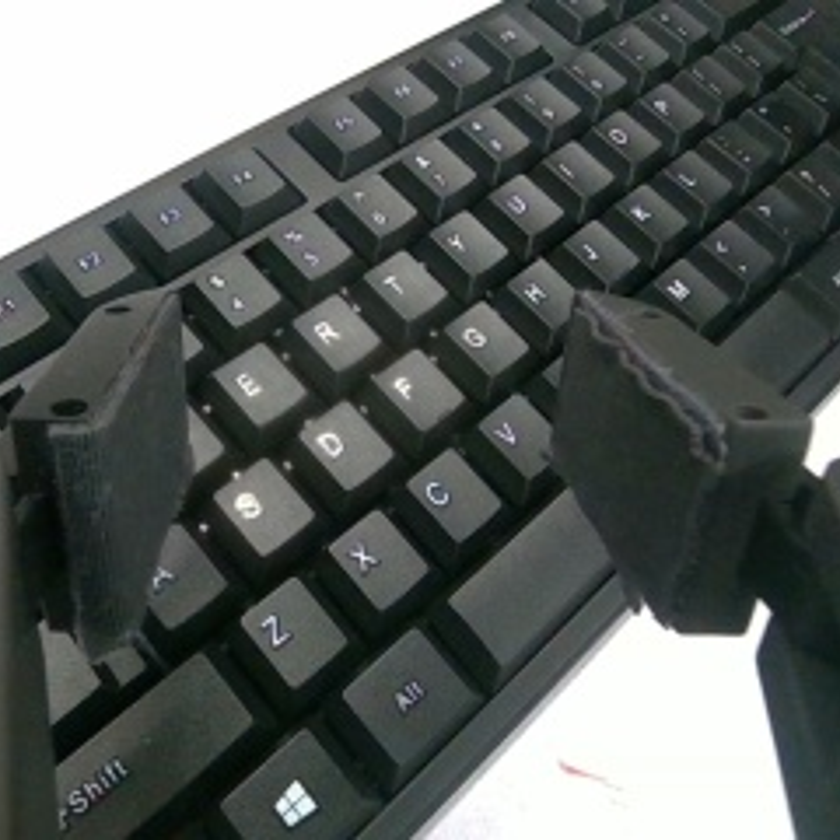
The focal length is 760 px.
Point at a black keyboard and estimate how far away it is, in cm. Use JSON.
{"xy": [740, 162], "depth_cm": 18.7}
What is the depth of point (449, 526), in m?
0.135
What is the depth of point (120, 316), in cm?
9.9
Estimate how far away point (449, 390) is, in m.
0.147
